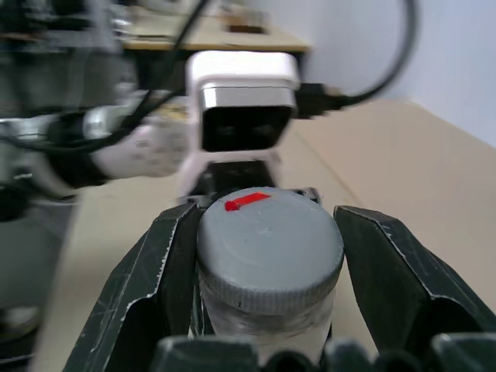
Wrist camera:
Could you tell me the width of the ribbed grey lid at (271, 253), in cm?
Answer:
4.3
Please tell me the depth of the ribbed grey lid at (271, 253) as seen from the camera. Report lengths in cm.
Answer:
8.8
